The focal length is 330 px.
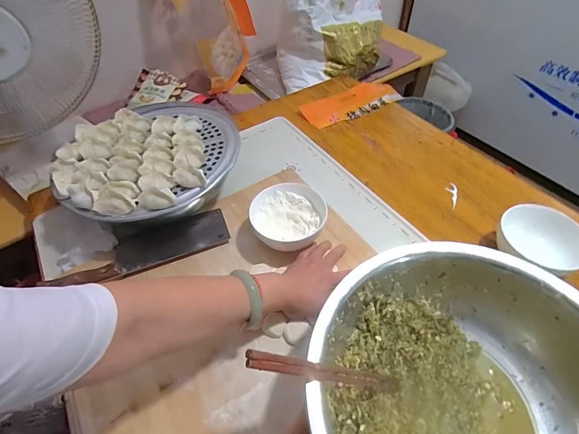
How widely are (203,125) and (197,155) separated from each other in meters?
0.118

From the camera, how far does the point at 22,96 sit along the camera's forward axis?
2.256 ft

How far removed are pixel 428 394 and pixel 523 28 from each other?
1376 millimetres

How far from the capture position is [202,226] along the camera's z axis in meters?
0.617

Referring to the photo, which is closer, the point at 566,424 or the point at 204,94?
the point at 566,424

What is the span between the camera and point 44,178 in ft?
2.601

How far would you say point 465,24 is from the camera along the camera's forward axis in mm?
1313

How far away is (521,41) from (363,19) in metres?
0.646

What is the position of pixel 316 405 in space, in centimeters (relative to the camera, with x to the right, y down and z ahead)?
(2.7, 18.5, 32.6)

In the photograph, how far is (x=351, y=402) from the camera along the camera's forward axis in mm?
386

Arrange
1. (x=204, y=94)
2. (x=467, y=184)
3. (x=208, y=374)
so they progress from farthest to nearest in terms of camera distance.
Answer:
(x=204, y=94), (x=467, y=184), (x=208, y=374)

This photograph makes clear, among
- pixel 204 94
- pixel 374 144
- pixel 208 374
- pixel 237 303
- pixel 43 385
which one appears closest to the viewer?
pixel 43 385

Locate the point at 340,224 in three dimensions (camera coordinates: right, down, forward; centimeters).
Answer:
(9.3, 1.3, 61.1)

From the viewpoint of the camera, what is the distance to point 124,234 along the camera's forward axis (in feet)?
2.025

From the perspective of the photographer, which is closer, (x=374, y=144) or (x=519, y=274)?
(x=519, y=274)

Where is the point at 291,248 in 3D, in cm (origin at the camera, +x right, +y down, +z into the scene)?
(0.2, 5.0, 52.7)

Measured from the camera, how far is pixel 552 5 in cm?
109.6

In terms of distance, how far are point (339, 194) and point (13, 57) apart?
650mm

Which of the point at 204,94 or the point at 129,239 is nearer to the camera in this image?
the point at 129,239

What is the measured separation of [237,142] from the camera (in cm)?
63.0

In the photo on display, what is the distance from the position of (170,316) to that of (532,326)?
43.7 centimetres

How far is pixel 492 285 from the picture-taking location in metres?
0.435

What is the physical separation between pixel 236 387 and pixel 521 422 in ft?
1.156
